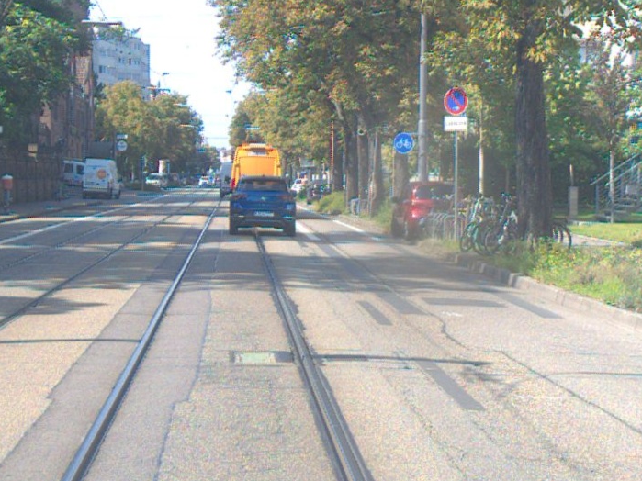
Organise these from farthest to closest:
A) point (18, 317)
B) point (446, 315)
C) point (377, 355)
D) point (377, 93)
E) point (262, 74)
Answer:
point (262, 74) → point (377, 93) → point (446, 315) → point (18, 317) → point (377, 355)

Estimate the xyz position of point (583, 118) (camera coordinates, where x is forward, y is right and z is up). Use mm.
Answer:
(57972, 10195, 4523)

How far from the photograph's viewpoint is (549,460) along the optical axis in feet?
27.9

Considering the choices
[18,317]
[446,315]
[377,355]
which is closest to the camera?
[377,355]

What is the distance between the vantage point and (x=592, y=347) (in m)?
14.7

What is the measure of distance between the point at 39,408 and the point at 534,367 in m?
4.72

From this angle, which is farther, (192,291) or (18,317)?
(192,291)

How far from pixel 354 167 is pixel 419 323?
53.2m

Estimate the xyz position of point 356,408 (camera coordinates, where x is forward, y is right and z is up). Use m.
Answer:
(10.20, 0.24, -1.09)

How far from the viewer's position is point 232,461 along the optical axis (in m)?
8.12

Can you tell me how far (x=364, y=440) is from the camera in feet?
29.6

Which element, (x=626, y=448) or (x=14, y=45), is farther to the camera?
(x=14, y=45)

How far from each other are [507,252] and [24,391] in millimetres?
18295

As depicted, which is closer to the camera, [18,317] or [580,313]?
[18,317]

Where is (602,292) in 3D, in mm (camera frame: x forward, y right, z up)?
(19838, 3710, -652)

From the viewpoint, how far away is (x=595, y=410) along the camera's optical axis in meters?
10.6

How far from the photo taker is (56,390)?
10.8 metres

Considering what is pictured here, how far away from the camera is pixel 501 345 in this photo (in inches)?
573

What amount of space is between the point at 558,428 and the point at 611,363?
4036mm

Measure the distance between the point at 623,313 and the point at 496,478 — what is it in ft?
34.0

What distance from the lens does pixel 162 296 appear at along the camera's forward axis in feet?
63.3

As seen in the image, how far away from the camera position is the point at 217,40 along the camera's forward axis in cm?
7875

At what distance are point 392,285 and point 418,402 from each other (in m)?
12.3
